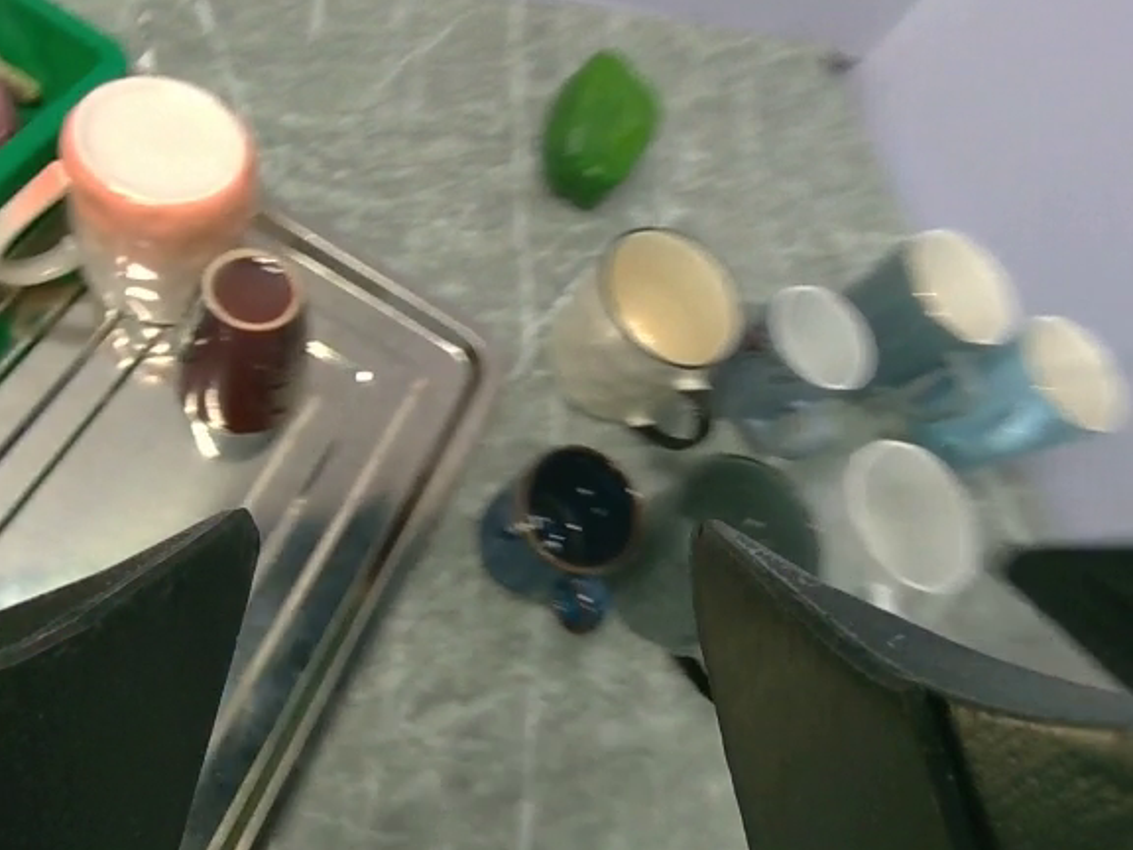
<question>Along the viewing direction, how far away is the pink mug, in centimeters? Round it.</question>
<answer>The camera is 33 centimeters from the pink mug.</answer>
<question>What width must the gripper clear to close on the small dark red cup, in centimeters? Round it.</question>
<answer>I'd put it at 5 centimeters.</answer>
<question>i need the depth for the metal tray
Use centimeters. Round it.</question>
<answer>About 34 centimeters.</answer>
